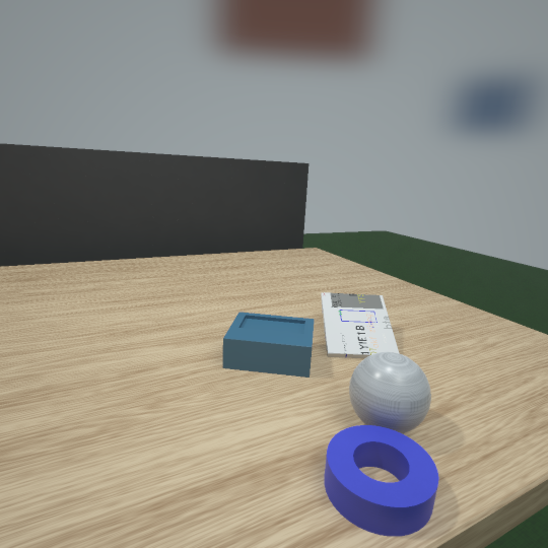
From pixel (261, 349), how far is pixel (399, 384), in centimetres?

13.1

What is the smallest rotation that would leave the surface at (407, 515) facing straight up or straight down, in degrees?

90

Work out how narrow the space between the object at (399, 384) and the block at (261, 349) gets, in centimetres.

5.2

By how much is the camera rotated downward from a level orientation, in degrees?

16

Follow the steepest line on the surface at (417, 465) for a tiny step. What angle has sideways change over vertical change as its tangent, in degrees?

90

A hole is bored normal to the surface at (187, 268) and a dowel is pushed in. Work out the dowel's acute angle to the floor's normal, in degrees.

0

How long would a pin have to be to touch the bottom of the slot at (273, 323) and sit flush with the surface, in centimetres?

0.4

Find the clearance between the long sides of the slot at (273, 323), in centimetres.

3.3

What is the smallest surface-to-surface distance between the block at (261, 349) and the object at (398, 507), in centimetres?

9.2

